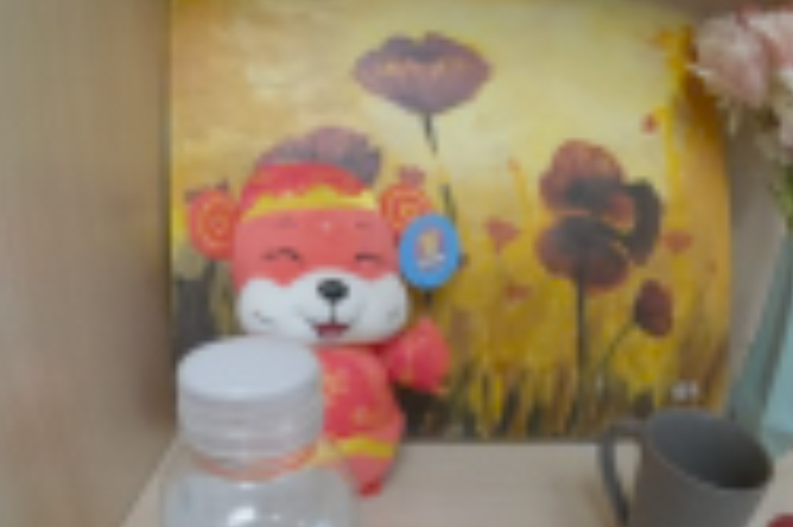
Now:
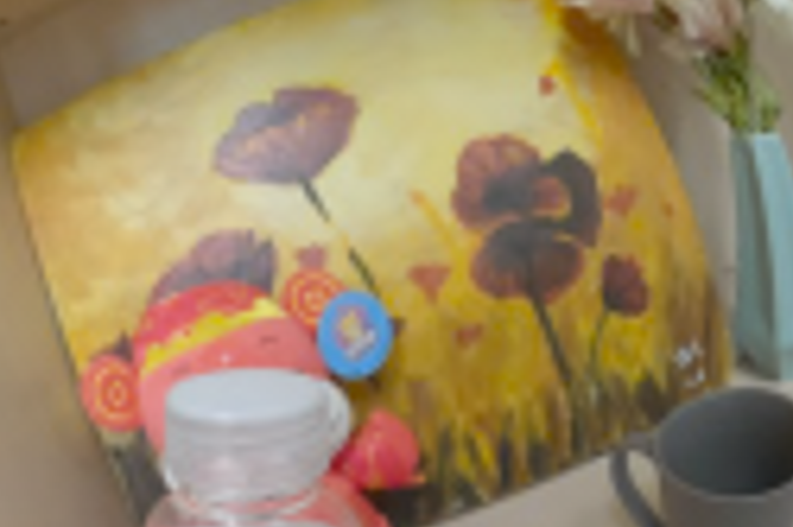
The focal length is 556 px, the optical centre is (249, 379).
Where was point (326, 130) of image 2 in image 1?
[458, 81]
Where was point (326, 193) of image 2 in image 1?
[440, 131]
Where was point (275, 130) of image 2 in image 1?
[415, 64]
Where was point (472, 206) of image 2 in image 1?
[555, 191]
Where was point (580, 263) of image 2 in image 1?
[625, 275]
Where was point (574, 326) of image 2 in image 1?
[602, 323]
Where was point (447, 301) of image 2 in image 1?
[508, 257]
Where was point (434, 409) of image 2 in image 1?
[468, 340]
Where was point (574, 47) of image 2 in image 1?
[683, 105]
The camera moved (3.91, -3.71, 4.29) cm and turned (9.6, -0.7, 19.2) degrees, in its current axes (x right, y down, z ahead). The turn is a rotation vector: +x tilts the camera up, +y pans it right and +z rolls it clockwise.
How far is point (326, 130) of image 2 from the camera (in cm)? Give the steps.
In image 1: (458, 81)
Lens distortion: too large to triangulate
Estimated depth ≈ 35.8 cm
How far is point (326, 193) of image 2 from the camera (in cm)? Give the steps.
In image 1: (440, 131)
Lens distortion: too large to triangulate
Estimated depth ≈ 36.3 cm
